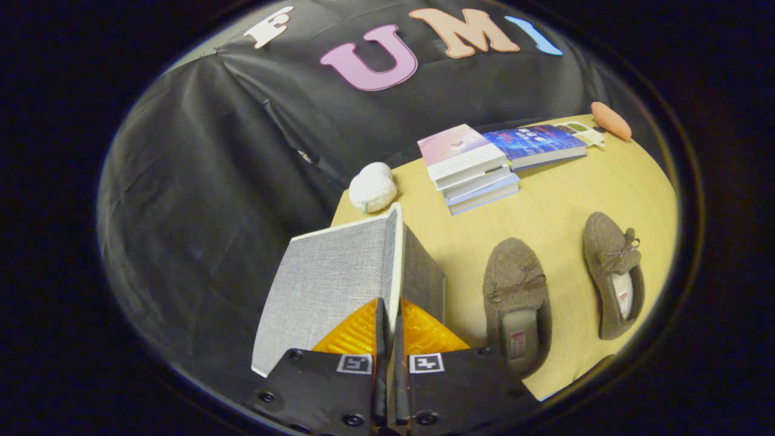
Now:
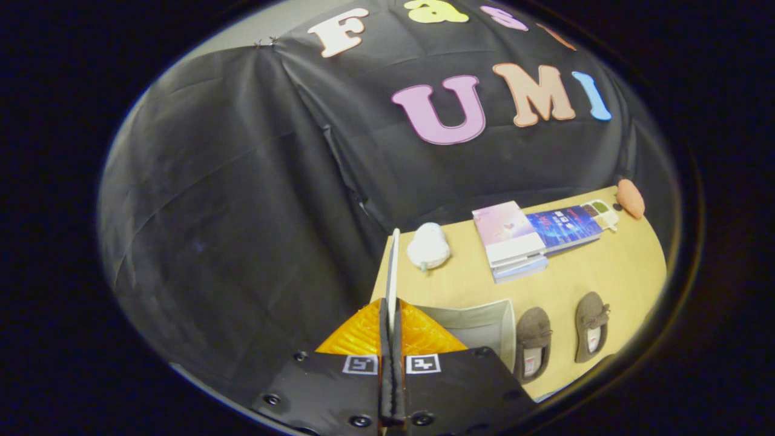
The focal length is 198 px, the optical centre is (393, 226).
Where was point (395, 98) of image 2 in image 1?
[322, 60]
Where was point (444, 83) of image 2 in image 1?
[365, 37]
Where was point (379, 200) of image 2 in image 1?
[329, 156]
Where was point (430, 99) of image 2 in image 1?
[355, 52]
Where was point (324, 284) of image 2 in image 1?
[268, 244]
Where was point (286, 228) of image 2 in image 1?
[225, 191]
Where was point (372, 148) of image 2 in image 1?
[310, 108]
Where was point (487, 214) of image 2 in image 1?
[432, 139]
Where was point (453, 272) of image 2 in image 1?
[402, 211]
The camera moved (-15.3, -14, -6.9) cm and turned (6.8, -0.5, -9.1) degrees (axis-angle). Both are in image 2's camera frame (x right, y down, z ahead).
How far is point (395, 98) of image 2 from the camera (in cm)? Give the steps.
Match in image 1: (322, 60)
Lens distortion: too large to triangulate
Depth by eye ≈ 56.9 cm
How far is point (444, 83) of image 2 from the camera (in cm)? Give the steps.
Match in image 1: (365, 37)
Lens distortion: too large to triangulate
Depth by eye ≈ 49.5 cm
